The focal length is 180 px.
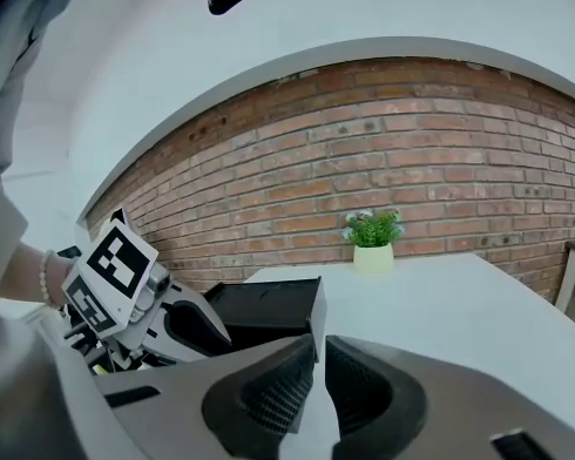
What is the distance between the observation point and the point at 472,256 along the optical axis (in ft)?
1.339

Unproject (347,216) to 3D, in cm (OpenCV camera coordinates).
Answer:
(20.1, -4.7, 56.9)

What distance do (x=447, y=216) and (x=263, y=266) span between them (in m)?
0.743

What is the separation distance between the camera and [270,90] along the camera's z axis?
61.5 cm

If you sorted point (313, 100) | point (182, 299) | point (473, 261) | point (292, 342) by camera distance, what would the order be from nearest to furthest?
point (292, 342), point (182, 299), point (473, 261), point (313, 100)

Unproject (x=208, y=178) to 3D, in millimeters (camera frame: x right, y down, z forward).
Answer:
(-361, -232, 783)

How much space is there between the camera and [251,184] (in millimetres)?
706

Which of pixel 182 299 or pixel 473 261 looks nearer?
pixel 182 299

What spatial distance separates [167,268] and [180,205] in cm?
44.0

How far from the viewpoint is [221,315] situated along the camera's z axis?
0.290 meters

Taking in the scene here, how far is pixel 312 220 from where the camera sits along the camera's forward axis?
638 millimetres

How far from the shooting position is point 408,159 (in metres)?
0.485

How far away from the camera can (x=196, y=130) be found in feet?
2.533

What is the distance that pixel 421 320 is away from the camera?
247 mm

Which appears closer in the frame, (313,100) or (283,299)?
(283,299)

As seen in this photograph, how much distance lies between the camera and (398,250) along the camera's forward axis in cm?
54.4

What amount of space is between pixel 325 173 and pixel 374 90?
0.345m

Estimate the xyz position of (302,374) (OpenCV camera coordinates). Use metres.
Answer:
(0.006, 0.083, 0.084)

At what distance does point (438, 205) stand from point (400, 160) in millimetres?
204

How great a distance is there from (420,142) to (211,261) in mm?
1011

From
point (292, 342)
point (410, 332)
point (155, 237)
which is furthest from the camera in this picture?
point (155, 237)

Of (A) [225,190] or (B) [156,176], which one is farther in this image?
(B) [156,176]

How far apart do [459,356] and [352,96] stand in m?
0.750
